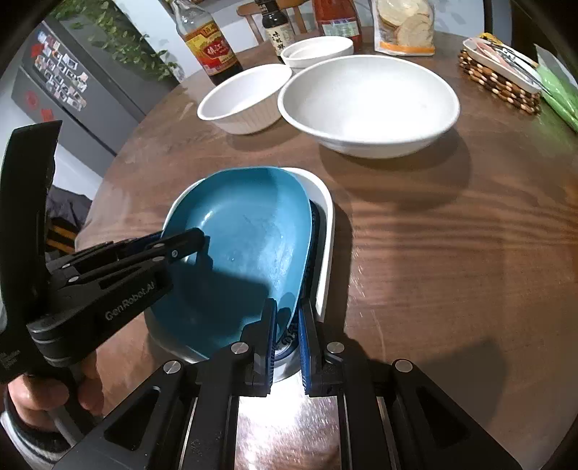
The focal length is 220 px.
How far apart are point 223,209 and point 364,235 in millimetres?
113

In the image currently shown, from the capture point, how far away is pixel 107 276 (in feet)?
0.265

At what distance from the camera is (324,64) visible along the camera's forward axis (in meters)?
0.158

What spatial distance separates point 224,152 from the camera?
0.235 m

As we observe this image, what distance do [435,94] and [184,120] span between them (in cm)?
38.0

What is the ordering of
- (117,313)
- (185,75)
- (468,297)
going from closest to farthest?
(117,313)
(468,297)
(185,75)

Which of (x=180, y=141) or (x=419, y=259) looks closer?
(x=419, y=259)

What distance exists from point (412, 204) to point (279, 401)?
16.9cm

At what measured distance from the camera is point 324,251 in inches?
5.22

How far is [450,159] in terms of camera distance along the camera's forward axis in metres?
0.145

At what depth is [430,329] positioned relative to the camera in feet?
0.365

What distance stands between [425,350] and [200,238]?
0.583ft

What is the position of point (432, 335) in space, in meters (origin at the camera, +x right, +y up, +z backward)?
(0.090, -0.055, -0.109)

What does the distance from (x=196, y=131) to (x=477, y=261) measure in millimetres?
370

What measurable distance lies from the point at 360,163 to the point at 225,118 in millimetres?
134

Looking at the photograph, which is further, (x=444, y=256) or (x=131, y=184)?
(x=131, y=184)

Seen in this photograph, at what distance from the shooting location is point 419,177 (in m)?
0.149

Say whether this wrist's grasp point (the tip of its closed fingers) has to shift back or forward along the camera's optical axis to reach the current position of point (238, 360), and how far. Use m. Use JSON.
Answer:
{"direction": "back", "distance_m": 0.059}

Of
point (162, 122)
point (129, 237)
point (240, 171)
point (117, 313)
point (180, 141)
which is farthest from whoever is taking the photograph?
point (162, 122)

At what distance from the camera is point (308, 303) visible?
0.368 ft

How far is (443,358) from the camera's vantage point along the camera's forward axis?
0.331ft

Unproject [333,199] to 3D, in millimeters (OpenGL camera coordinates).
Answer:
(36, 37, -167)

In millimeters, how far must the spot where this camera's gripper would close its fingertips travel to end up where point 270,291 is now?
20

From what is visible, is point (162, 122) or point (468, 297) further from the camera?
point (162, 122)

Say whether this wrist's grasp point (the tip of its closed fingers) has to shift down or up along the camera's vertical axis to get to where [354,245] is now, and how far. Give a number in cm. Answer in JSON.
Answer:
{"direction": "up", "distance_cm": 3.8}

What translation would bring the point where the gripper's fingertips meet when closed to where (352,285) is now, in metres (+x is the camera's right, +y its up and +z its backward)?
(0.041, 0.012, -0.009)

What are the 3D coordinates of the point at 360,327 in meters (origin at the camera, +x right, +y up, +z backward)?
(0.045, -0.050, -0.127)
